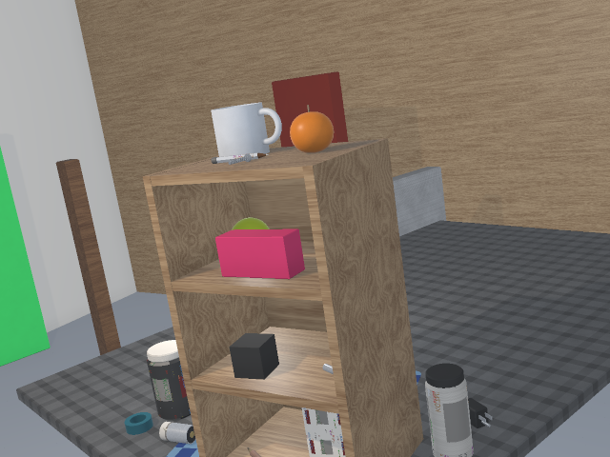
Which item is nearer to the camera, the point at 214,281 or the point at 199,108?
the point at 214,281

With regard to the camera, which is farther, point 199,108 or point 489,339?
point 199,108

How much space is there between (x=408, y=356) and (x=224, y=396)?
31.2 centimetres

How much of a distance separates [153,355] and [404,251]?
1.141 meters

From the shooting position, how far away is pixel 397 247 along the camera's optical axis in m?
1.017

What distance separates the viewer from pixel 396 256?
1.014 m

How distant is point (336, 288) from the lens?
86.0 centimetres

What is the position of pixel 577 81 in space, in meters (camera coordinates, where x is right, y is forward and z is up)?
(1.177, 2.865, 0.637)

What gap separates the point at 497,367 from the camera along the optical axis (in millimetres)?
1312

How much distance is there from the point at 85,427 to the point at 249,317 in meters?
0.444

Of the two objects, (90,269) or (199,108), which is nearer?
(90,269)

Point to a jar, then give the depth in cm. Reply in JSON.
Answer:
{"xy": [168, 381], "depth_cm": 126.8}

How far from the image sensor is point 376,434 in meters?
0.953

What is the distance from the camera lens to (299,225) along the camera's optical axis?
3.660 feet

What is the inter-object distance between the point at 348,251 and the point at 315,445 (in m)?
0.346

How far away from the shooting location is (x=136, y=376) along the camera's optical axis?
1.527 m

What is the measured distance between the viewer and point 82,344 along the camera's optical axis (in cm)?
395.8

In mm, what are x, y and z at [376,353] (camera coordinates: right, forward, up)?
(104, 956, -181)

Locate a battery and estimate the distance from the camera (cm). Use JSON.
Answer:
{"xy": [177, 432], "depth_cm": 118.8}
